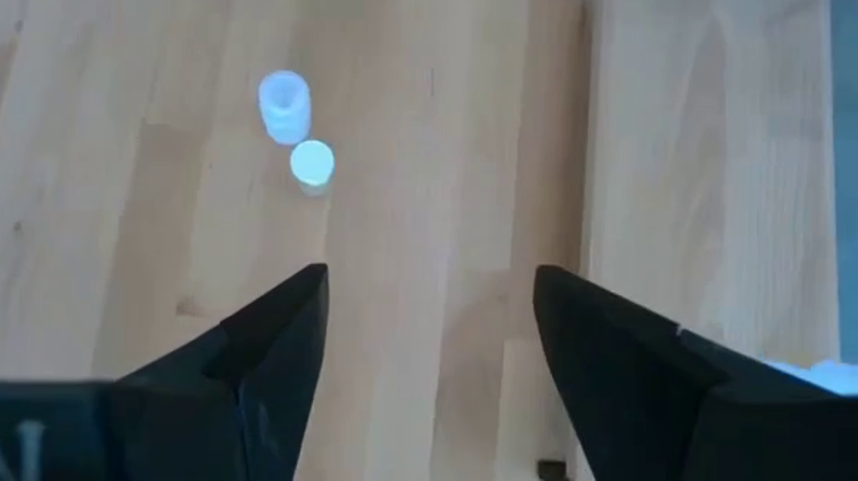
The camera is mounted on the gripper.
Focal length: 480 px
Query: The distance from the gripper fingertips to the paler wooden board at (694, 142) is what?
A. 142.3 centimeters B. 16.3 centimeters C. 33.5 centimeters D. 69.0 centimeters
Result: C.
